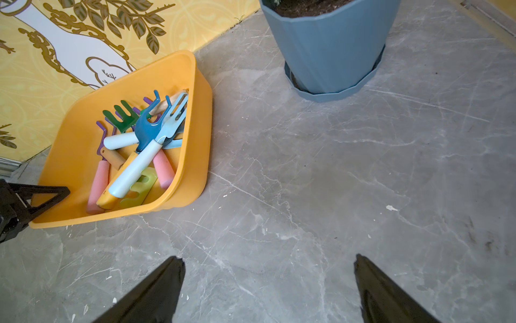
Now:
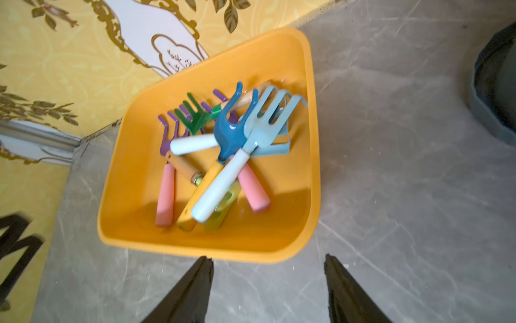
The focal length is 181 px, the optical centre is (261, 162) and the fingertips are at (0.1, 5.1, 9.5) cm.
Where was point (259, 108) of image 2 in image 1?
[172, 109]
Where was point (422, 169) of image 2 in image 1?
[267, 123]
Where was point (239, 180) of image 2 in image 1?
[154, 166]
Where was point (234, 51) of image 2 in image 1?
[148, 68]
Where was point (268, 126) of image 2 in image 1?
[174, 121]
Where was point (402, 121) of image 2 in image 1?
[259, 97]
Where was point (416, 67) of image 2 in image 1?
[267, 64]
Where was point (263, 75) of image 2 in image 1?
[181, 85]
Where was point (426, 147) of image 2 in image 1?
[270, 109]
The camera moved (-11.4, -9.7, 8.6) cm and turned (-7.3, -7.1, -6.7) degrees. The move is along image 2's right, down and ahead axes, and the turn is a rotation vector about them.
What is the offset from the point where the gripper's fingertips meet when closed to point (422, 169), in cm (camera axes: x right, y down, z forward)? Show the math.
Same point in image 1: (267, 123)
Lens distortion: small
Corrected for the turn = (267, 123) rotated by (7.3, 7.1, 6.7) degrees = (296, 100)
Shift in x = 296 - 422 = -126 px
Pixels from centre = 296 - 261 = 35 px
Depth = (focal length * move right - pixels from centre * move ahead) / shift = (181 * (-11.4) - 35 * 8.6) / (-126) = (-2063.4 - 301) / (-126) = -2364.4 / (-126) = 18.8 cm
Right of the camera = (x - centre x) * depth / focal length = (422 - 261) * 18.8 / 181 = 16.7 cm
Down from the camera = (y - centre y) * depth / focal length = (169 - 162) * 18.8 / 181 = 0.7 cm
From the fingertips = (right, down, depth) - fingertips = (16.7, 0.7, 18.8) - (0.1, 5.1, 9.5) = (16.6, -4.4, 9.3) cm
If I closed now, would that point be between the fingertips? no
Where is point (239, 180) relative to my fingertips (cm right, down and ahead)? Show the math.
Same point in image 1: (154, 166)
Lens distortion: small
Corrected for the turn = (154, 166) rotated by (7.3, 7.1, 6.7) degrees = (183, 133)
Shift in x = 183 - 239 = -56 px
Pixels from centre = 183 - 261 = -78 px
Depth = (focal length * move right - pixels from centre * move ahead) / shift = (181 * (-11.4) - (-78) * 8.6) / (-56) = (-2063.4 - (-670.8)) / (-56) = -1392.6 / (-56) = 24.9 cm
Right of the camera ≈ -3.1 cm
Down from the camera ≈ 2.3 cm
From the fingertips = (right, down, depth) - fingertips = (-3.1, 2.3, 24.9) - (0.1, 5.1, 9.5) = (-3.2, -2.8, 15.4) cm
If I closed now, would that point be between the fingertips? no
